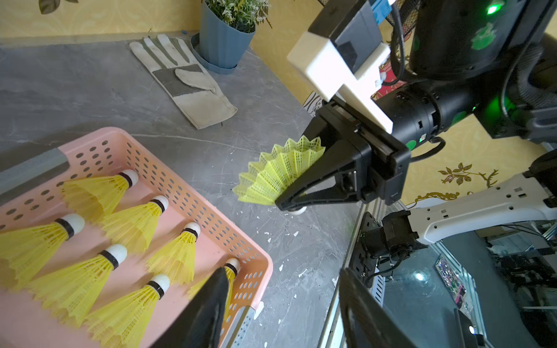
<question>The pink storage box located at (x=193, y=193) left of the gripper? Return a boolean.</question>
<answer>True</answer>
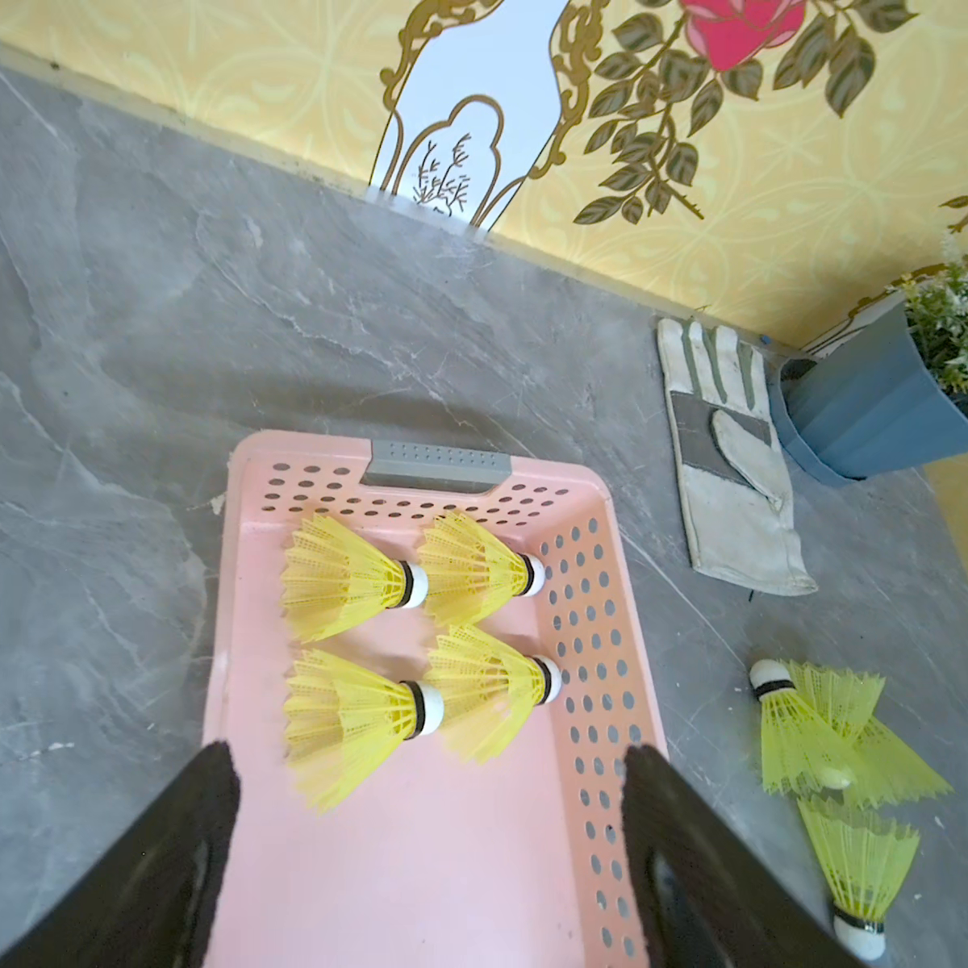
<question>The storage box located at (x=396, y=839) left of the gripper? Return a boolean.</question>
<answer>True</answer>
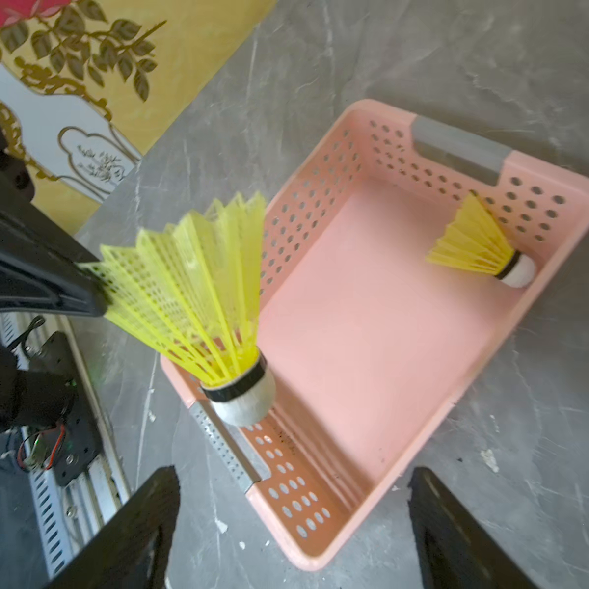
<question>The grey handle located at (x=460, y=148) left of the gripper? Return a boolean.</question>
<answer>False</answer>
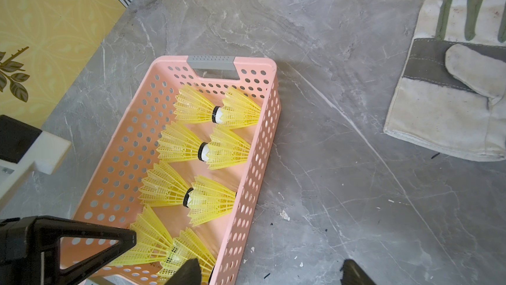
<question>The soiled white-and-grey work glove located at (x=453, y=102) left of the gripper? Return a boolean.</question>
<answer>False</answer>
